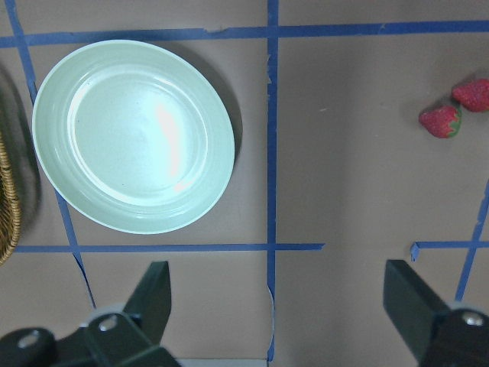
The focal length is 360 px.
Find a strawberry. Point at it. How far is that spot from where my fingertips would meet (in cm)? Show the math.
Where the fingertips would meet: at (276, 269), depth ≈ 15.9 cm
Strawberry: at (442, 121), depth ≈ 33.3 cm
Forward = object depth - fingertip depth = 33.3 - 15.9 = 17.4 cm
Right of the fingertips ≈ 16.7 cm
Down from the fingertips ≈ -9.5 cm
Straight-line distance = sqrt(forward^2 + right^2 + down^2) = sqrt(17.4^2 + 16.7^2 + (-9.5)^2) = 25.9 cm
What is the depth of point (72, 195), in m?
0.38
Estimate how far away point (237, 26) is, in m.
0.33
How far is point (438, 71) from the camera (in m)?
0.34
